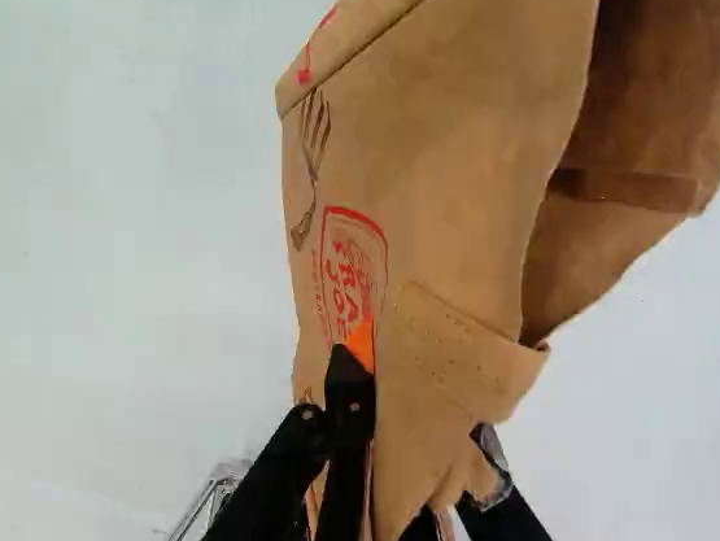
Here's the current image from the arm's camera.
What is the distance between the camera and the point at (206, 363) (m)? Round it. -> About 0.81 m.
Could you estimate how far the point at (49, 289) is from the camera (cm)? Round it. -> The depth is 82 cm.
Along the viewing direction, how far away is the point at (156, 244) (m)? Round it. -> I'd estimate 0.81 m.
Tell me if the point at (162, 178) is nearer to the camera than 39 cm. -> No.
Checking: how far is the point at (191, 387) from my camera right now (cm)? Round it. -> Around 81 cm.
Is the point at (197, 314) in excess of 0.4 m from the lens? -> Yes.
